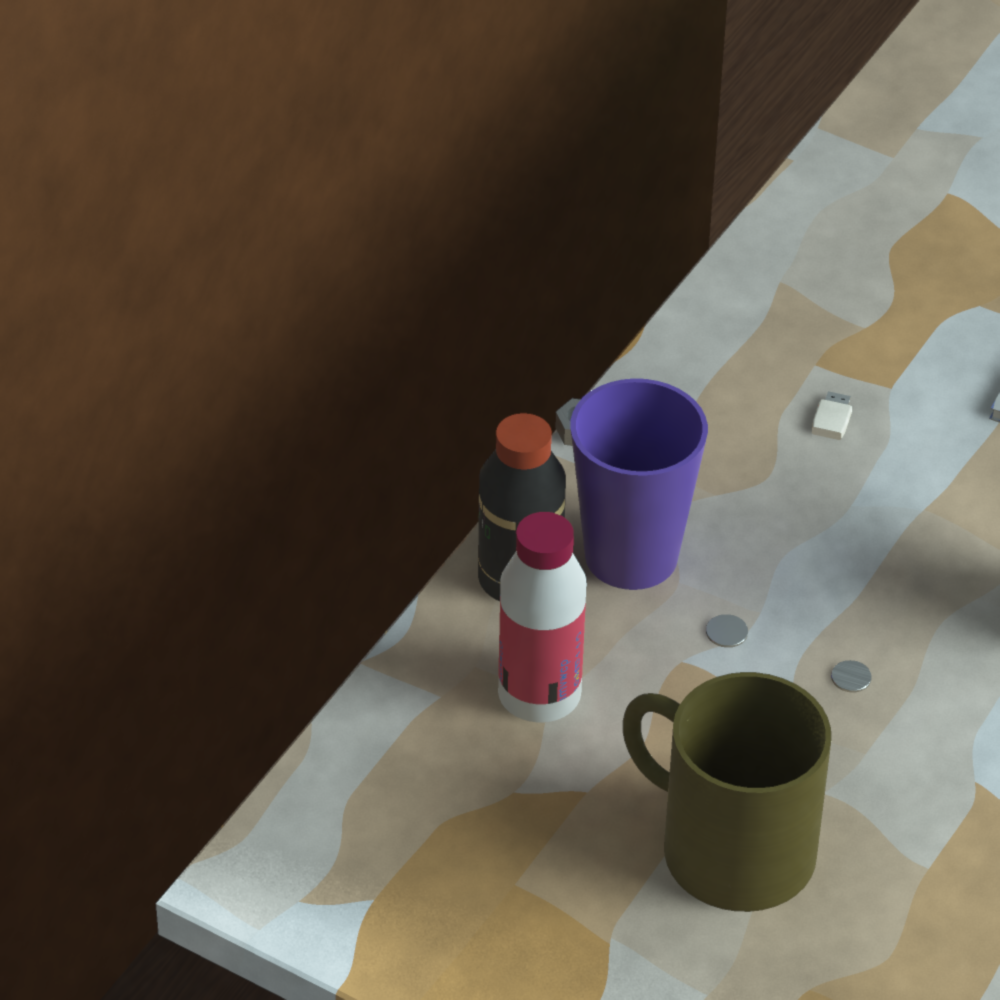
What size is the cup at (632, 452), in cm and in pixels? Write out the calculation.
Actual size: about 11.8 cm
Edges: (602, 581), (650, 380)
Apparent size = sqrt((650 - 602)^2 + (581 - 380)^2) = 207 px
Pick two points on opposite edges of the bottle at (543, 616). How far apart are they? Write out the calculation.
Actual size: about 4.5 cm
Edges: (500, 615), (584, 618)
Apparent size = sqrt((584 - 500)^2 + (618 - 615)^2) = 84 px
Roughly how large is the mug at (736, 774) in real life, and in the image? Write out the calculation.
Actual size: about 12.4 cm
Edges: (714, 678), (768, 907)
Apparent size = sqrt((768 - 714)^2 + (907 - 678)^2) = 235 px
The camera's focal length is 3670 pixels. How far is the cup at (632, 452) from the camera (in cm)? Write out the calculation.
Distance = focal length * actual size / apparent size = 3670 * 11.8 / 207 = 209.2 cm
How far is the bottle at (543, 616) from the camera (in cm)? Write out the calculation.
Distance = focal length * actual size / apparent size = 3670 * 4.5 / 84 = 196.6 cm
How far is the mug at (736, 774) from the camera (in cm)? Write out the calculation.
Distance = focal length * actual size / apparent size = 3670 * 12.4 / 235 = 193.7 cm
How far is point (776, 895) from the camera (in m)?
1.907
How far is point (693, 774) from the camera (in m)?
1.853
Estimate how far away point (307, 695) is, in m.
2.789
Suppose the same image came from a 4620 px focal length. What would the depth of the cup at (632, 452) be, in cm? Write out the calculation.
Distance = focal length * actual size / apparent size = 4620 * 11.8 / 207 = 263.4 cm
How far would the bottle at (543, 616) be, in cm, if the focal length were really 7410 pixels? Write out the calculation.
Distance = focal length * actual size / apparent size = 7410 * 4.5 / 84 = 397.0 cm
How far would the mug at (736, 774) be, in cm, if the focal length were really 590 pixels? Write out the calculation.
Distance = focal length * actual size / apparent size = 590 * 12.4 / 235 = 31.1 cm
